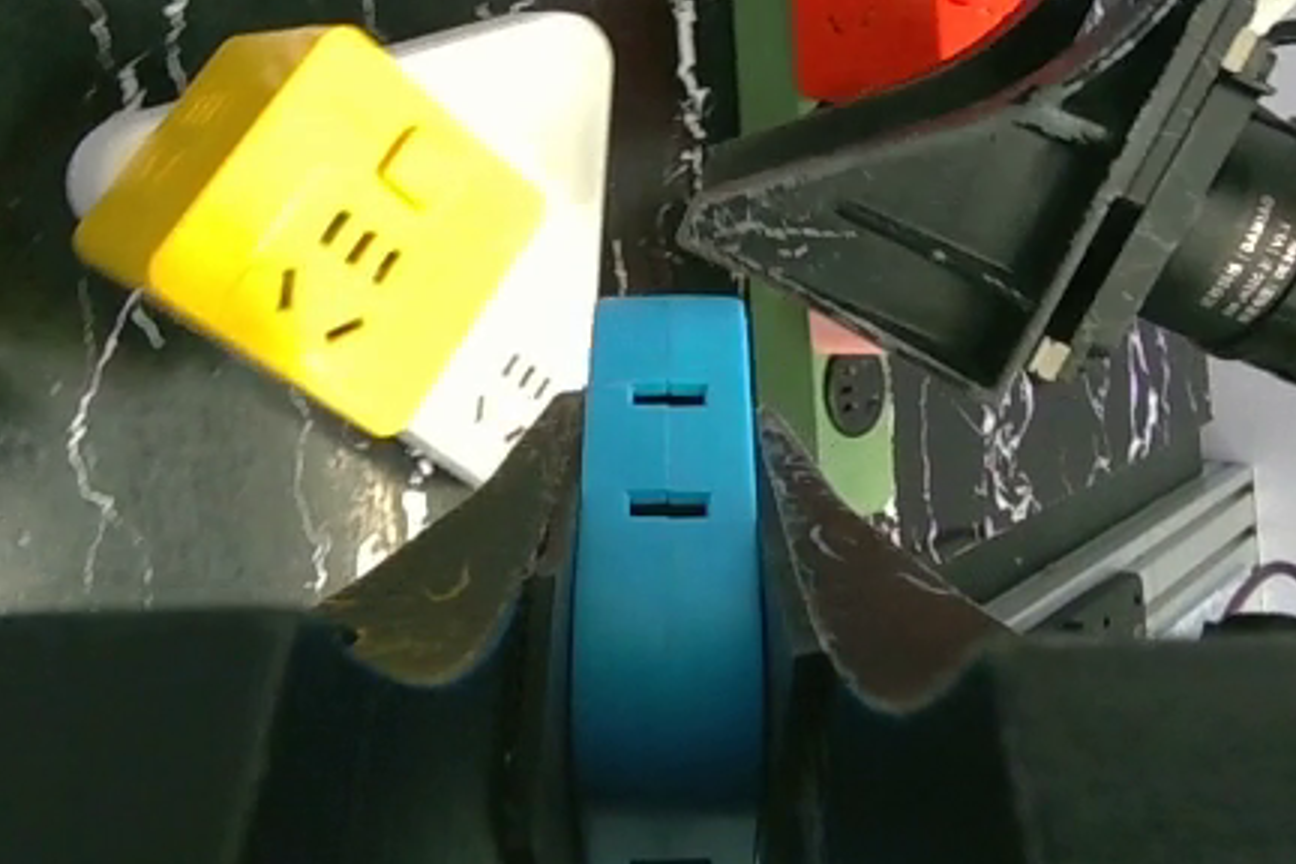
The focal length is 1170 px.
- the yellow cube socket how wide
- 74 millimeters
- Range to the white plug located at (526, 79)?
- 305 millimeters
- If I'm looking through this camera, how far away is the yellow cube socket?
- 212 millimeters
